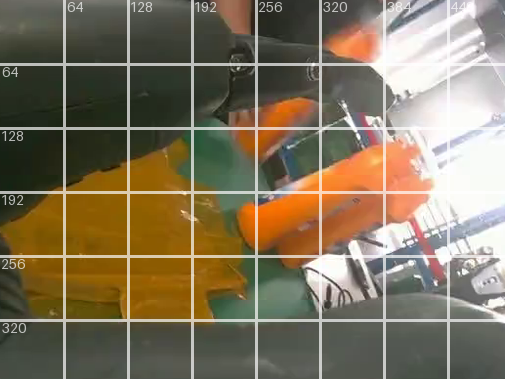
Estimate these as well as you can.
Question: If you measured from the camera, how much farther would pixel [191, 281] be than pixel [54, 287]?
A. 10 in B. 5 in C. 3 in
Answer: B

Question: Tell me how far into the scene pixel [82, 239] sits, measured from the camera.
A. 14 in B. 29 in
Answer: A

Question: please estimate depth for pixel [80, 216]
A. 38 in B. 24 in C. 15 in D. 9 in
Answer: C

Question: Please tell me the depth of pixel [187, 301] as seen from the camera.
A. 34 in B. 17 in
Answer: B

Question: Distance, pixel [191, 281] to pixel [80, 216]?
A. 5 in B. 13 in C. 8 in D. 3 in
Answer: A

